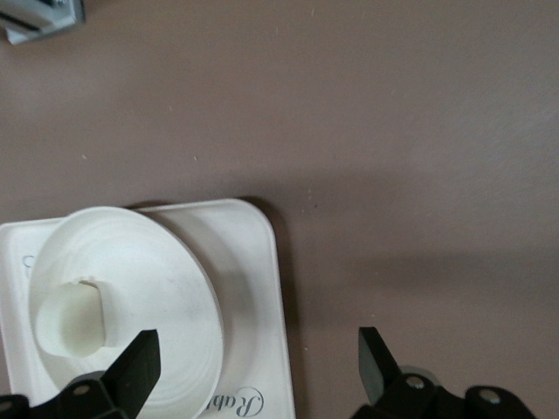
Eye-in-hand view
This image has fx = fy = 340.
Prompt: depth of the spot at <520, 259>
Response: Approx. 21.1 cm

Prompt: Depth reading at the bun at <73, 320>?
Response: Approx. 26.0 cm

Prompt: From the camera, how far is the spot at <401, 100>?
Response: Approx. 22.3 cm

